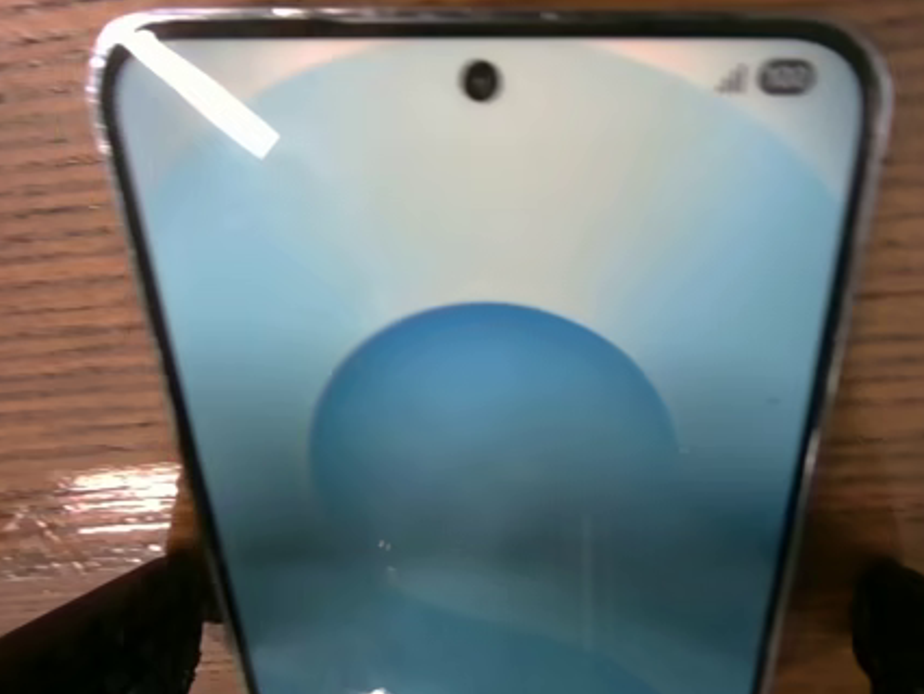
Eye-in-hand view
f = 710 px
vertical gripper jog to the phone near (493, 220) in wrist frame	5.3 cm up.
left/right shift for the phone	0.4 cm to the left.
